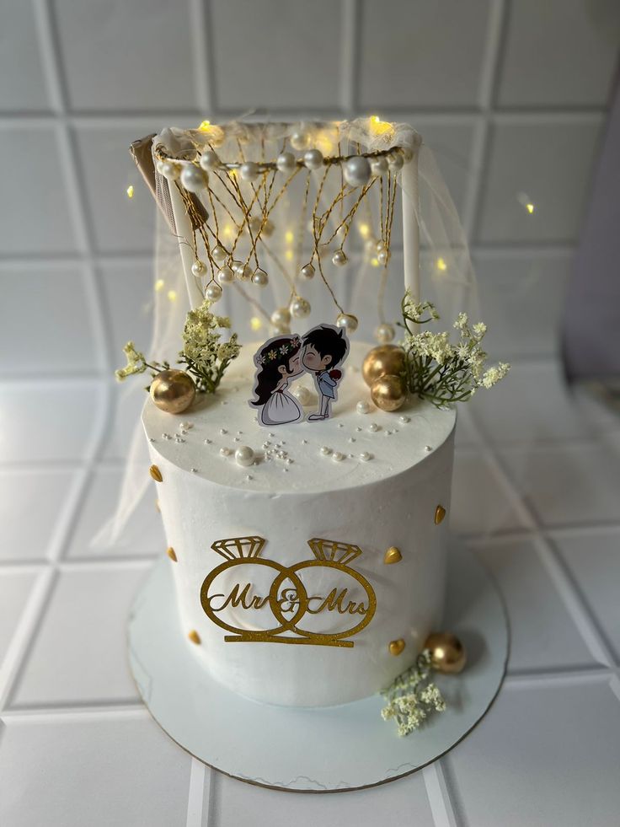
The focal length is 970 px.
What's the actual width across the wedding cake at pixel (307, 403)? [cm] 18.5 centimeters
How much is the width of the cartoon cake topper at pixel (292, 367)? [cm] 4.6 centimeters
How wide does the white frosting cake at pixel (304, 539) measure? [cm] 14.1 centimeters
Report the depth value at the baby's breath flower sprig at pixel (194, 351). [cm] 49.0 centimeters
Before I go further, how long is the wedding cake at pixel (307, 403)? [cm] 29.3 centimeters
